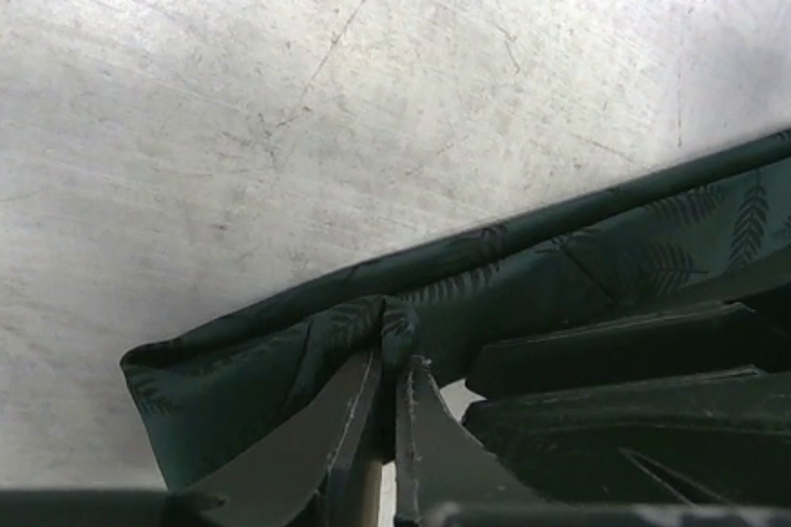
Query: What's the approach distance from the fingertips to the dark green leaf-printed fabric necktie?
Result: Something like 4.4 centimeters.
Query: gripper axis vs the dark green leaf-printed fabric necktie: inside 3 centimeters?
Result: No.
